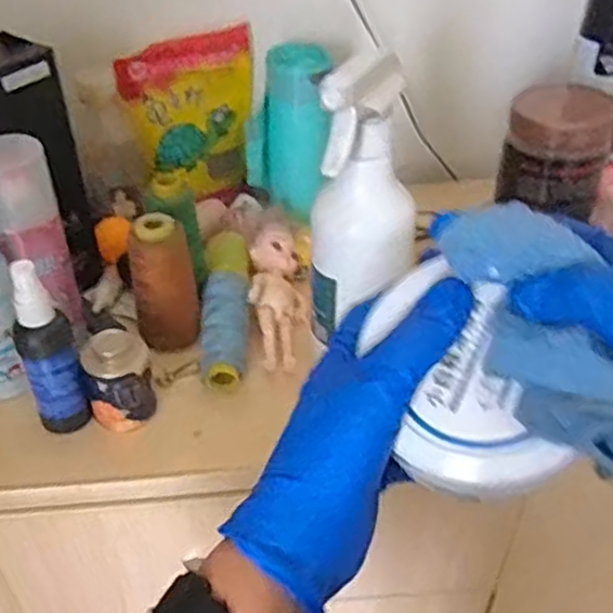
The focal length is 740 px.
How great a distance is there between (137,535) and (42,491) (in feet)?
0.251

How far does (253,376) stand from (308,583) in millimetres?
291

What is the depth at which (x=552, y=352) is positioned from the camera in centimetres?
29.2

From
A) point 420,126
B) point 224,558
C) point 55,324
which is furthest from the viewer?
point 420,126

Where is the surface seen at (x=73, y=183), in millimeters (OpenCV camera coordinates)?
(-187, -98, 591)

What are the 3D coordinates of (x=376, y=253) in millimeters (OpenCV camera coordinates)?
(43, -32, 479)

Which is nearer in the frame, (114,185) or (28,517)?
(28,517)

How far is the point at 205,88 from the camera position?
0.686m

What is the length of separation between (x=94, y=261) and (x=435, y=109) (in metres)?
0.355

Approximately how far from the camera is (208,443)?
51.5cm

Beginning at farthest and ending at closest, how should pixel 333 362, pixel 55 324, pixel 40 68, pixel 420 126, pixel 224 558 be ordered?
pixel 420 126, pixel 40 68, pixel 55 324, pixel 333 362, pixel 224 558

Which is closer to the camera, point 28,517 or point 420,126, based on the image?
point 28,517

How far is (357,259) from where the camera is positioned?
0.482 m

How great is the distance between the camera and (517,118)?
581 mm

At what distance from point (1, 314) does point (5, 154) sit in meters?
0.107

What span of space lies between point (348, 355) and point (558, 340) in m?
0.087

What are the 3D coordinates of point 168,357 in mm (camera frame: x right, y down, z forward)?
(-107, 40, 567)

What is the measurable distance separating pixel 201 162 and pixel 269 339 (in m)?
0.221

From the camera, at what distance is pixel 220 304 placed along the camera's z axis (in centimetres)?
57.3

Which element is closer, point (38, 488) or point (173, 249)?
point (38, 488)

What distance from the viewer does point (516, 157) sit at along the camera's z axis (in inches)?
23.08

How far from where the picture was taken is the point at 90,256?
2.053ft

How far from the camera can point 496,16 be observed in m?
0.715
